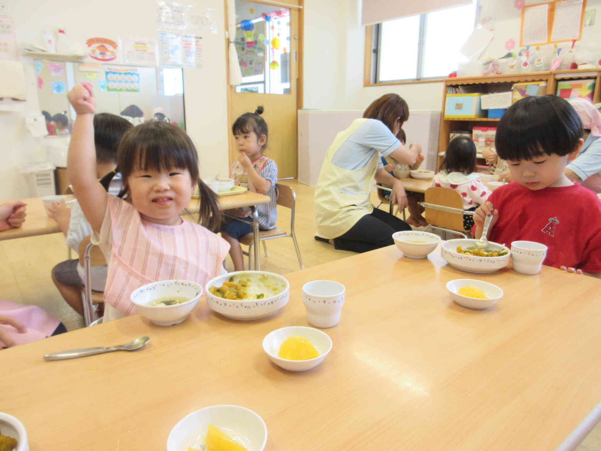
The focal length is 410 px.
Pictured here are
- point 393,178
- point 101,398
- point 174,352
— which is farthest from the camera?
point 393,178

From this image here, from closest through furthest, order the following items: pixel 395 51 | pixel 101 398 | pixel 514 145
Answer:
1. pixel 101 398
2. pixel 514 145
3. pixel 395 51

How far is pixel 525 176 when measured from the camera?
4.09 feet

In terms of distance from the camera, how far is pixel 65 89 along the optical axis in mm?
4188

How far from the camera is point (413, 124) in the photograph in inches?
195

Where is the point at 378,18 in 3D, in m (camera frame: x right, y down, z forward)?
(1.12, -2.99, 5.89)

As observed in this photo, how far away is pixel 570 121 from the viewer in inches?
45.0

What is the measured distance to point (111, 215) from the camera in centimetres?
108

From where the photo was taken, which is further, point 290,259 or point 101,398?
point 290,259

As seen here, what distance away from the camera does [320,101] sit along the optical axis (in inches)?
251

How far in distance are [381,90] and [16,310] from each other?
5791 millimetres

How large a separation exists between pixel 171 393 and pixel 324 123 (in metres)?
5.37

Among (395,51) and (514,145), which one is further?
(395,51)

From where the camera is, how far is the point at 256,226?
89.4 inches

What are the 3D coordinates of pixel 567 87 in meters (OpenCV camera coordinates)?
(2.44, -1.26, 3.72)

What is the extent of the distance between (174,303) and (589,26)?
4831 mm

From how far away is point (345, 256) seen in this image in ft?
10.1

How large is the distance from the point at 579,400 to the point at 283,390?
43cm

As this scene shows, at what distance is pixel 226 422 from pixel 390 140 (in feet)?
7.45

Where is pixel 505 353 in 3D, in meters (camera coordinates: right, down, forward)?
(0.36, 0.22, 0.71)

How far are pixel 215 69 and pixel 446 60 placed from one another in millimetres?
2968

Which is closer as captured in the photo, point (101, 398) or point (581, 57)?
point (101, 398)

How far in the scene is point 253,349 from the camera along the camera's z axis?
72 cm
